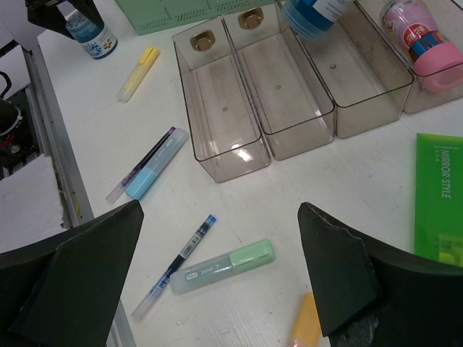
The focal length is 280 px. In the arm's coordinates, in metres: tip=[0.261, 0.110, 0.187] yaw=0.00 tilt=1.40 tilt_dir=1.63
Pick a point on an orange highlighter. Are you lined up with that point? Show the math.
Orange highlighter: pixel (306, 332)
Spot straight below the gripper: (271, 270)
Error right in the image ≈ 0.031 m
Error up in the image ≈ -0.057 m
Image right, in the arm's axes = (cos(yaw), sin(yaw)) = (cos(0.00), sin(0.00)) = (1.000, 0.000)
Image up, in the arm's axes = (-sin(yaw), cos(yaw)) = (0.000, 1.000)
Move = error right * image right + error up * image up = 0.031 * (1.000, 0.000) + (-0.057) * (0.000, 1.000) = (0.031, -0.057) m
New position = tip + move = (0.261, 0.110) + (0.031, -0.057) = (0.292, 0.053) m
Distance to move = sqrt(0.031^2 + (-0.057)^2) = 0.065 m
Lined up (within 0.02 m)? 0.065 >= 0.02, so no
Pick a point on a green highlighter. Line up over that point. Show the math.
Green highlighter: pixel (257, 253)
Spot straight below the gripper: (271, 270)
Error right in the image ≈ -0.011 m
Error up in the image ≈ 0.016 m
Image right, in the arm's axes = (cos(yaw), sin(yaw)) = (cos(0.00), sin(0.00)) = (1.000, 0.000)
Image up, in the arm's axes = (-sin(yaw), cos(yaw)) = (0.000, 1.000)
Move = error right * image right + error up * image up = -0.011 * (1.000, 0.000) + 0.016 * (0.000, 1.000) = (-0.011, 0.016) m
New position = tip + move = (0.261, 0.110) + (-0.011, 0.016) = (0.250, 0.126) m
Distance to move = sqrt((-0.011)^2 + 0.016^2) = 0.019 m
Lined up before moving (within 0.02 m)? 0.019 < 0.02, so yes
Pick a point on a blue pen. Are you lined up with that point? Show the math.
Blue pen: pixel (153, 294)
Spot straight below the gripper: (271, 270)
Error right in the image ≈ -0.134 m
Error up in the image ≈ -0.021 m
Image right, in the arm's axes = (cos(yaw), sin(yaw)) = (cos(0.00), sin(0.00)) = (1.000, 0.000)
Image up, in the arm's axes = (-sin(yaw), cos(yaw)) = (0.000, 1.000)
Move = error right * image right + error up * image up = -0.134 * (1.000, 0.000) + (-0.021) * (0.000, 1.000) = (-0.134, -0.021) m
New position = tip + move = (0.261, 0.110) + (-0.134, -0.021) = (0.127, 0.089) m
Distance to move = sqrt((-0.134)^2 + (-0.021)^2) = 0.136 m
Lined up (within 0.02 m)? 0.136 >= 0.02, so no
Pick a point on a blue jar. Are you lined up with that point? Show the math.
Blue jar: pixel (311, 17)
Spot straight below the gripper: (271, 270)
Error right in the image ≈ 0.077 m
Error up in the image ≈ 0.272 m
Image right, in the arm's axes = (cos(yaw), sin(yaw)) = (cos(0.00), sin(0.00)) = (1.000, 0.000)
Image up, in the arm's axes = (-sin(yaw), cos(yaw)) = (0.000, 1.000)
Move = error right * image right + error up * image up = 0.077 * (1.000, 0.000) + 0.272 * (0.000, 1.000) = (0.077, 0.272) m
New position = tip + move = (0.261, 0.110) + (0.077, 0.272) = (0.338, 0.382) m
Distance to move = sqrt(0.077^2 + 0.272^2) = 0.283 m
Lined up (within 0.02 m)? 0.283 >= 0.02, so no
